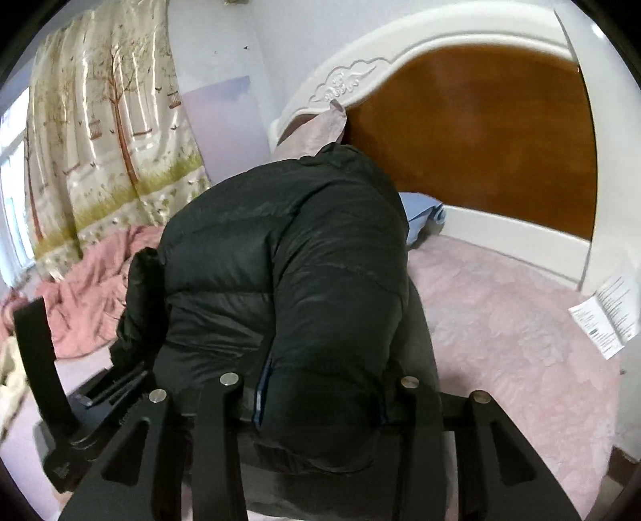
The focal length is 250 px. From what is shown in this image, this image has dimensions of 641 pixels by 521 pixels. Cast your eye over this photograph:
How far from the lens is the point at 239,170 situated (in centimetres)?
120.2

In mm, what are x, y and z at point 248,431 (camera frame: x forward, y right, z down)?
(65, -23, 52)

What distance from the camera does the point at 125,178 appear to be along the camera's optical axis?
0.87m

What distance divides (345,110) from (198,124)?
0.88 metres

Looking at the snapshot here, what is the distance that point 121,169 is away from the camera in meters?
0.84

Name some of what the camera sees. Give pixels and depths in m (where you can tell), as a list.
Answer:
- jacket (288, 260)
- bed sheet (521, 340): 0.187 m
- printed paper sheet (605, 316)

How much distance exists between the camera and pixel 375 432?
0.216 ft

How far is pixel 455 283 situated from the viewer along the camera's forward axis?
0.32 m

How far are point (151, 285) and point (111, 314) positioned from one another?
466 millimetres

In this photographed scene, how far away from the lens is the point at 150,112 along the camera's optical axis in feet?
2.69

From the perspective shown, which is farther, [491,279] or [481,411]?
[491,279]

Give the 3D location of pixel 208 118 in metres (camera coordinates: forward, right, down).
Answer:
(1.026, -0.591, -0.804)

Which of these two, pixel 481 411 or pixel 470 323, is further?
pixel 470 323

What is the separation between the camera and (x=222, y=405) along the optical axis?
0.06 meters

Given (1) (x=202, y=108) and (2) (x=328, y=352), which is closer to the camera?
(2) (x=328, y=352)

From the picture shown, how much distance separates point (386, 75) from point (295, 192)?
20.06 inches

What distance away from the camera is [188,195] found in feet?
3.52

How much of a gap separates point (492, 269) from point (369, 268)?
0.34m
